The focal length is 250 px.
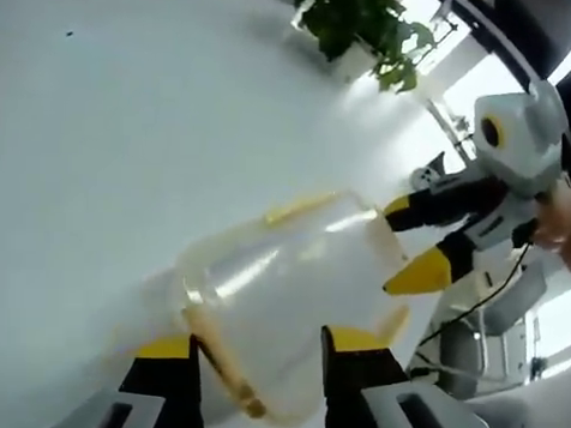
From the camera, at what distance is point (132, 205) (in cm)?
16.8

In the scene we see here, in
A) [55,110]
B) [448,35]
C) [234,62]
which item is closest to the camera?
[55,110]

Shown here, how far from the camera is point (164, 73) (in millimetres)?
249

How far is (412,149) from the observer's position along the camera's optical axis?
649 millimetres

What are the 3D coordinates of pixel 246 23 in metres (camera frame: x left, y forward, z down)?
(0.080, 0.468, -0.445)

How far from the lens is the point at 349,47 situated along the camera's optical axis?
46.6cm

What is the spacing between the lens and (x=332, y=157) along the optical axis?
357 millimetres

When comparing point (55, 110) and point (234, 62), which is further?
point (234, 62)

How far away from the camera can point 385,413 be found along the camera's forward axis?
4.7 cm

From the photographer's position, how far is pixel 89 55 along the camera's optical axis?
19.4cm

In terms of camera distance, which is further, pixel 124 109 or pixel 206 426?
pixel 124 109

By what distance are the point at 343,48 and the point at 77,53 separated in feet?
1.692

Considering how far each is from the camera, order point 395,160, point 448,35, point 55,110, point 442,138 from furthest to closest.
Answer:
point 448,35 > point 442,138 > point 395,160 > point 55,110

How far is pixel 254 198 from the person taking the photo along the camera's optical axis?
241 mm

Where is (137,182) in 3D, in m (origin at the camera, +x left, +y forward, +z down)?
(0.118, 0.178, -0.025)

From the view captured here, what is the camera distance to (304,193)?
28.3 cm

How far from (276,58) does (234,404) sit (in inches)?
20.93

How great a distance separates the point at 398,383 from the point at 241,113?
301 mm

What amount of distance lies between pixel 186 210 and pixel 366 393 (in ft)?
0.591

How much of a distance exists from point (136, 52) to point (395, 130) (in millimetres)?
632

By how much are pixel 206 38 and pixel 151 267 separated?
382 mm

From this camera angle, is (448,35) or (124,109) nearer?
(124,109)

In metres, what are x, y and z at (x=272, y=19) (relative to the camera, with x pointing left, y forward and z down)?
(0.023, 0.591, -0.572)
